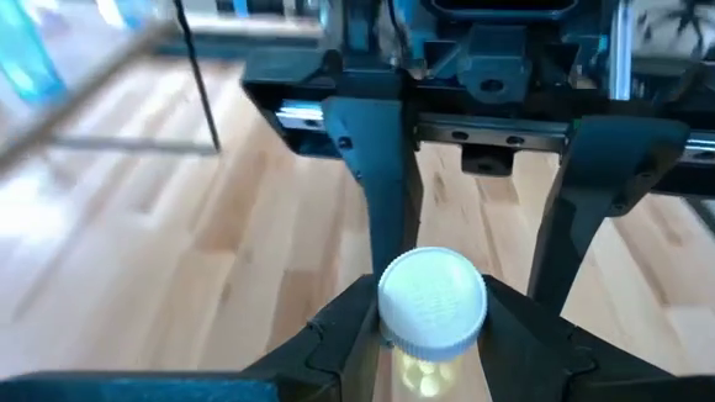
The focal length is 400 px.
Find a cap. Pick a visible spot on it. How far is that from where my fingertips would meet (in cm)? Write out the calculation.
Where the fingertips would meet: pixel (434, 295), depth ≈ 11.0 cm
Cap: pixel (432, 284), depth ≈ 9.4 cm
Ahead = object depth - fingertip depth = 9.4 - 11.0 = -1.6 cm
Right of the fingertips ≈ -0.2 cm
Down from the fingertips ≈ -0.5 cm
Distance = sqrt(ahead^2 + right^2 + down^2) = sqrt((-1.6)^2 + (-0.2)^2 + (-0.5)^2) = 1.7 cm
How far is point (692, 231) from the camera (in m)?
0.383
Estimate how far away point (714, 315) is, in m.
0.317
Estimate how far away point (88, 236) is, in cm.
33.8
